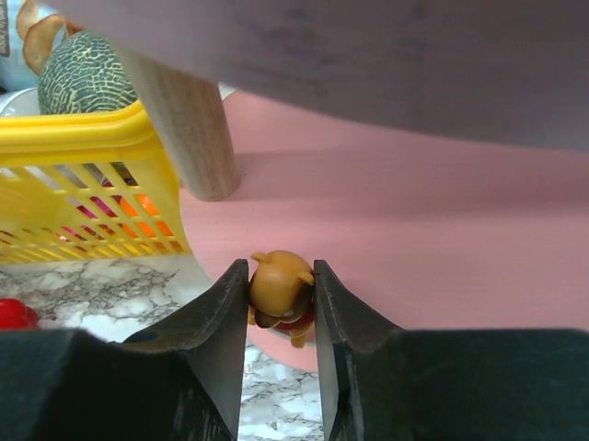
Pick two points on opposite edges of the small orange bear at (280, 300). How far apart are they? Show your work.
Actual size ≈ 3.3 cm
Edge pixels: (280, 329), (282, 250)
Apparent size = √((282 - 280)² + (329 - 250)²) = 79 px
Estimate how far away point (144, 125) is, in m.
0.154
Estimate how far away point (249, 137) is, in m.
0.207
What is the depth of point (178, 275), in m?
0.372
